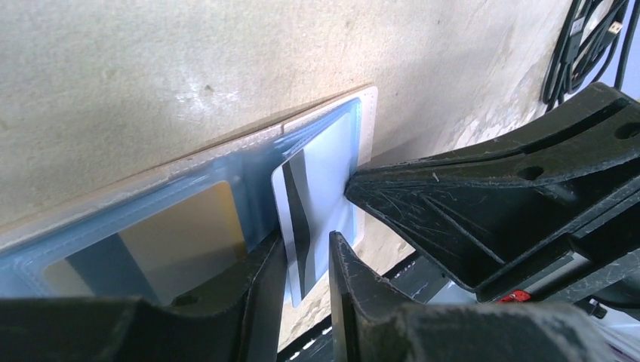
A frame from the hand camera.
Depth comparison between point <223, 275> and point <560, 48>: which is farther?
Answer:
Point <560, 48>
How far is the striped card located at <317, 189> from where the picture was taken?
Answer:
0.149 meters
Who is nearer to the camera, point <244, 133> or point <44, 80>?
Answer:
Point <44, 80>
Please tell me the depth of point <522, 128> as seen from the camera.
Answer:
0.153 meters
Taking depth into account, what's the distance between point <522, 128> and the striped card located at <317, 189>?
Answer:
0.102 meters
What distance is point <167, 160> from the camera at?
Answer:
0.101 meters
